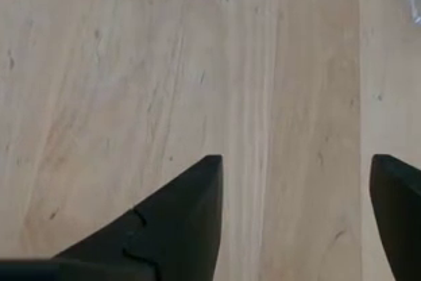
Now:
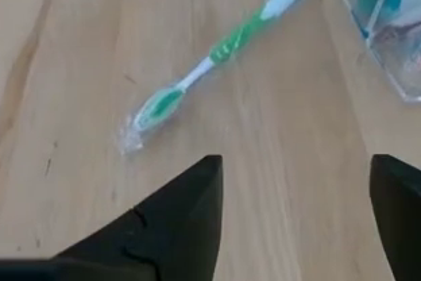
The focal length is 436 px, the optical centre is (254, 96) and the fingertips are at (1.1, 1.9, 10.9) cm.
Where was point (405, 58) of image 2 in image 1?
out of view
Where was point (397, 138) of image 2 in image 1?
[392, 54]
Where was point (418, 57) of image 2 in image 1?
out of view
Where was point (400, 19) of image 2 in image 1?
out of view
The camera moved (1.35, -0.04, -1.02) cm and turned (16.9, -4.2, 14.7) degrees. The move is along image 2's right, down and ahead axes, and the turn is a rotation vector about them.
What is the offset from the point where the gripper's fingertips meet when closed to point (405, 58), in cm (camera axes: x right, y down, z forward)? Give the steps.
Match in image 1: out of view, so can't triangulate
Depth by eye ≈ 27.4 cm
Right of the camera = (x - centre x) × depth / focal length = (405 - 254) × 27.4 / 436 = 9.5 cm
Down from the camera = (y - centre y) × depth / focal length = (58 - 96) × 27.4 / 436 = -2.4 cm
From the fingertips = (right, down, depth) - fingertips = (9.5, -2.4, 27.4) - (1.1, 1.9, 10.9) = (8.4, -4.3, 16.5) cm
Between the fingers? no
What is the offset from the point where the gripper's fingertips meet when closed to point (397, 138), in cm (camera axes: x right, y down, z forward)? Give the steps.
Match in image 1: (392, 54)
Lens distortion: small
With the camera's turn undone = (392, 54) rotated by (-16.9, 4.2, -14.7) degrees = (429, 144)
Shift in x = 429 - 397 = 32 px
Pixels from centre = 429 - 254 = 175 px
Depth = (focal length × move right - pixels from centre × move ahead) / shift = (436 × 1.35 - 175 × (-1.02)) / 32 = (588.6 - (-178.5)) / 32 = 767.1 / 32 = 24.0 cm
Right of the camera = (x - centre x) × depth / focal length = (397 - 254) × 24.0 / 436 = 7.9 cm
Down from the camera = (y - centre y) × depth / focal length = (138 - 96) × 24.0 / 436 = 2.3 cm
From the fingertips = (right, down, depth) - fingertips = (7.9, 2.3, 24.0) - (1.1, 1.9, 10.9) = (6.8, 0.4, 13.1) cm
Between the fingers? no
